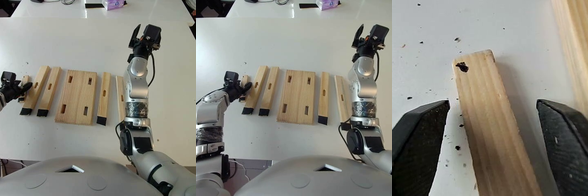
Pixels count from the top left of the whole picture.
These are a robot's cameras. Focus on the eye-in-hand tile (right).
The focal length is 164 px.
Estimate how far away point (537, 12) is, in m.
0.121
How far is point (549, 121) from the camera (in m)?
0.082
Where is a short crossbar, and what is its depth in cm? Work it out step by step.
Position in the image: (491, 138)
Edge pixels: (469, 147), (518, 129)
Size in pixels = sqrt((518 - 469)^2 + (147 - 129)^2) = 52 px
Actual size: about 2.7 cm
Depth = focal length * actual size / size in pixels = 164 * 2.7 / 52 = 8.5 cm
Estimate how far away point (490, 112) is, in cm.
9.0
